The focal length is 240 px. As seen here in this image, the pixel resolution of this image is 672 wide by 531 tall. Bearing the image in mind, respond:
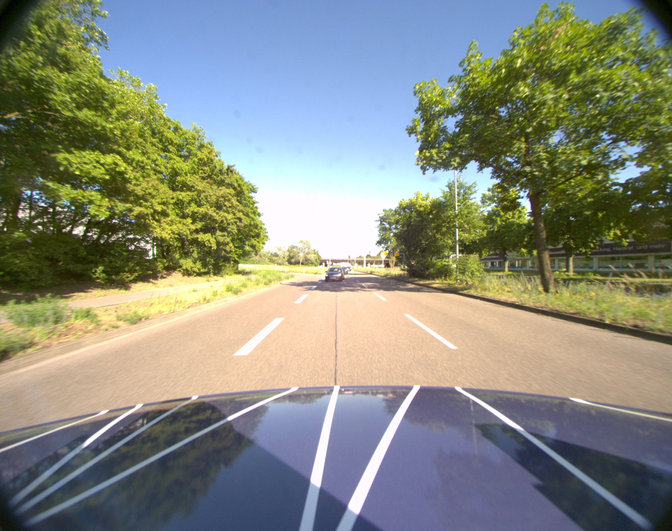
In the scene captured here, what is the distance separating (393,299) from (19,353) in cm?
1049

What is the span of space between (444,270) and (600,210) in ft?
59.2

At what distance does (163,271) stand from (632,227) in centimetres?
3726

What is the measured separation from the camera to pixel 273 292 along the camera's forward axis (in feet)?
50.2

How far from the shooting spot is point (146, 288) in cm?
1245

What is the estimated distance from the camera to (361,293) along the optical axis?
1359cm

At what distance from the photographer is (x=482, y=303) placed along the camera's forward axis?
30.9 ft

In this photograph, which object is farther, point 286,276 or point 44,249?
point 286,276

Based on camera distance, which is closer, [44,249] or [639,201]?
[44,249]

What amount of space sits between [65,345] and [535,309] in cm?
1188

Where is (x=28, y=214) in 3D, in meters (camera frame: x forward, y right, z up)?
(10.02, -13.11, 2.26)

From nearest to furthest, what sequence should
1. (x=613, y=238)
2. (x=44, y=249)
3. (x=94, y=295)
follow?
(x=44, y=249) → (x=94, y=295) → (x=613, y=238)

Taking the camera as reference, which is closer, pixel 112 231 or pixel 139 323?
pixel 139 323

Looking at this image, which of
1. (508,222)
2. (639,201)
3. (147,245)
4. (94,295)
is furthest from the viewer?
(508,222)

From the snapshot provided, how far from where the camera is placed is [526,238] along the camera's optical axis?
31377 millimetres

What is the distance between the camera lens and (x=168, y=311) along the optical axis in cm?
750

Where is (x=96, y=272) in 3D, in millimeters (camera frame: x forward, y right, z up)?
(10528, -10762, -199)

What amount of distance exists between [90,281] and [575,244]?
138 feet

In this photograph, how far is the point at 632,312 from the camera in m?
6.03

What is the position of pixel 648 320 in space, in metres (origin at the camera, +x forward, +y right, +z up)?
(5.03, 6.63, -1.12)

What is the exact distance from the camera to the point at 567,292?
27.8ft

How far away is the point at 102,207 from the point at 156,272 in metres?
10.1

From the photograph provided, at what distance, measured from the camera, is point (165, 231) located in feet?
43.2
